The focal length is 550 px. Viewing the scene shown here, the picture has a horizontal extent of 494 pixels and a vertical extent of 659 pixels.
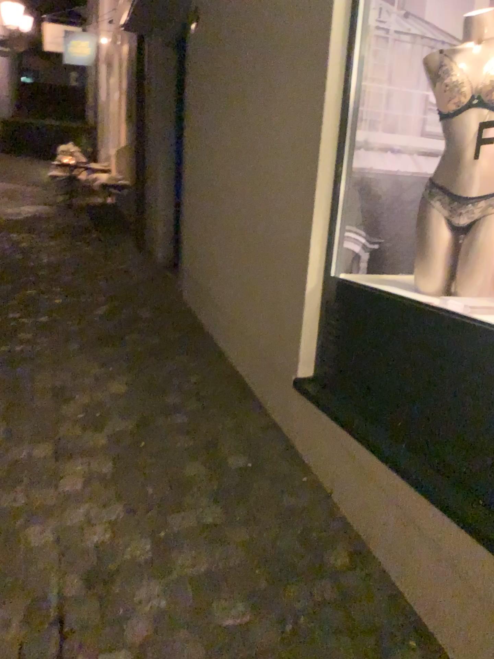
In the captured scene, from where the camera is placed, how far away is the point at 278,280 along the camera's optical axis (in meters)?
2.53

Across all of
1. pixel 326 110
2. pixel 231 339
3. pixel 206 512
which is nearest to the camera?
pixel 206 512

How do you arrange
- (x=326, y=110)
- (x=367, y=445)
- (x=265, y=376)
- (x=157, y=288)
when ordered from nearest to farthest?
1. (x=367, y=445)
2. (x=326, y=110)
3. (x=265, y=376)
4. (x=157, y=288)

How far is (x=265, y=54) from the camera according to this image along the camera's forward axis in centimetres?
269

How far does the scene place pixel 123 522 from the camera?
1.91 m

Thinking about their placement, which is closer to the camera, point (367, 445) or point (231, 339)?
point (367, 445)

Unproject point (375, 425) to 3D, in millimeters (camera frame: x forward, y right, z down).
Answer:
(1897, 448, 354)

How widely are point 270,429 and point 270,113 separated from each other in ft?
4.95

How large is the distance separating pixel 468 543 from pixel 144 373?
2.11 meters

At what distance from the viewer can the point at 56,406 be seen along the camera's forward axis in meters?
2.69

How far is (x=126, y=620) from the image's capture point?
153 cm

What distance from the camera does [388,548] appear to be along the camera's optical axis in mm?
1729

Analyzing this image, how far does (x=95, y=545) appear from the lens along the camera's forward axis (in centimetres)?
180

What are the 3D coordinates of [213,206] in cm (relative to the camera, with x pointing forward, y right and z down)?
(351, -21, -74)

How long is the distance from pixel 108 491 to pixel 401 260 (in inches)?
62.3

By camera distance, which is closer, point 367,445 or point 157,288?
point 367,445

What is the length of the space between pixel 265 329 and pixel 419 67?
132 centimetres

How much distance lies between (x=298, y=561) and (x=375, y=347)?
2.50 ft

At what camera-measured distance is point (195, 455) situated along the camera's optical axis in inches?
93.0

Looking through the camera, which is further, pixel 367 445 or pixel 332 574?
pixel 367 445

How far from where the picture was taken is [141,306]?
4273 millimetres

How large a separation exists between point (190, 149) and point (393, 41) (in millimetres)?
2138

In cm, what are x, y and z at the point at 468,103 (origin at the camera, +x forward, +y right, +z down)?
(174, 70, -69)
